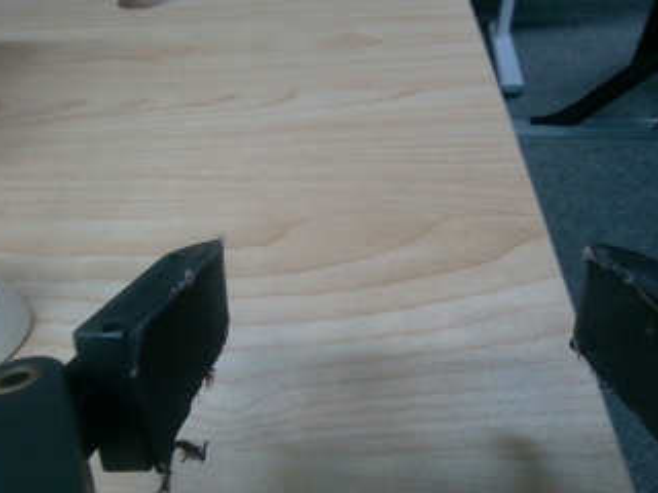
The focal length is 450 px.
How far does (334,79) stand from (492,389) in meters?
0.189

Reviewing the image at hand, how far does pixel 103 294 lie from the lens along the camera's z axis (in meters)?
0.158

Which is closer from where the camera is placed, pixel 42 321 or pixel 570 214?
pixel 42 321

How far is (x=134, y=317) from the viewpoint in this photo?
0.067 m

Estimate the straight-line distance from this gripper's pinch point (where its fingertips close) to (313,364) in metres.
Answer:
0.039

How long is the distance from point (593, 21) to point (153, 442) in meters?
1.985

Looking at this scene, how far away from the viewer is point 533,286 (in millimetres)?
142

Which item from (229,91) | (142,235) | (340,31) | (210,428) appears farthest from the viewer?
(340,31)

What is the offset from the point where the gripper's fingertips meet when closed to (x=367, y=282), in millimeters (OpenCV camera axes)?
(-3, 4, 38)

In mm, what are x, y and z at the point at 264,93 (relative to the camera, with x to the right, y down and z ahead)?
(-35, -83, 244)

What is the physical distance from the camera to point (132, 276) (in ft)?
0.532

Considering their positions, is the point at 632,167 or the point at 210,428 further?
the point at 632,167

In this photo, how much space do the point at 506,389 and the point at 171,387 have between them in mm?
89

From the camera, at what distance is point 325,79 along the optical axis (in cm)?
24.9

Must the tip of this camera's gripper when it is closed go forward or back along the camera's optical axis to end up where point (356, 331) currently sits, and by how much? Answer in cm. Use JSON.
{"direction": "forward", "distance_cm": 2.6}

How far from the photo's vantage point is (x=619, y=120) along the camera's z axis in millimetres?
1139

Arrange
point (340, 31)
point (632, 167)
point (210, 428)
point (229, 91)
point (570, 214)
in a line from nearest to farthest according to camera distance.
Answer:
point (210, 428)
point (229, 91)
point (340, 31)
point (570, 214)
point (632, 167)

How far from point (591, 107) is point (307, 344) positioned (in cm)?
124.4

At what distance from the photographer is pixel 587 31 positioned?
150.8 centimetres

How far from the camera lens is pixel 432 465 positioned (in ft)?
0.358

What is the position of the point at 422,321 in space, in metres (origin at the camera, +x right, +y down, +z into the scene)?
(0.029, 0.023, 0.138)

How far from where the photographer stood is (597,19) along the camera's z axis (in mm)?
1568

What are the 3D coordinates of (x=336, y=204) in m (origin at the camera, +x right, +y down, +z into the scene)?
(0.003, -0.017, 0.178)

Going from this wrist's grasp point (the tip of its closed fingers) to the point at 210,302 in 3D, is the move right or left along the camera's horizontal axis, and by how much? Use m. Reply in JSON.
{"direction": "left", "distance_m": 0.039}

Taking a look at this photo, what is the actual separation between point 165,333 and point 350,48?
246mm

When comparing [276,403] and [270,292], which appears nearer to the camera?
[276,403]

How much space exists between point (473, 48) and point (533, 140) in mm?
1012
